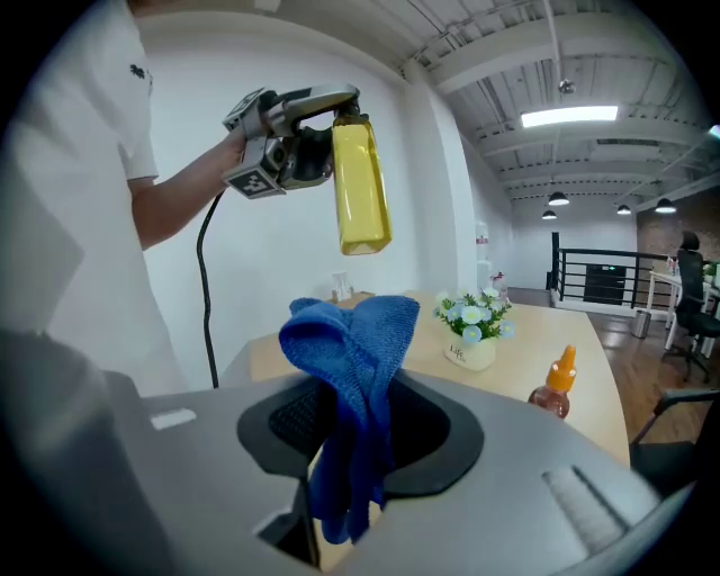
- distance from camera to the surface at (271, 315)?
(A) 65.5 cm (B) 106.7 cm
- (A) 65.5 cm
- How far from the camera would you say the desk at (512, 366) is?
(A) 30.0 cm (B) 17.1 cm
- (A) 30.0 cm
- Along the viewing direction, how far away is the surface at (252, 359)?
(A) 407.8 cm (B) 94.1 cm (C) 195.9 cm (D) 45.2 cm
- (D) 45.2 cm
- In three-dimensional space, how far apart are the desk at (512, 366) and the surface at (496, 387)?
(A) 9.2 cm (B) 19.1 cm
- (A) 9.2 cm
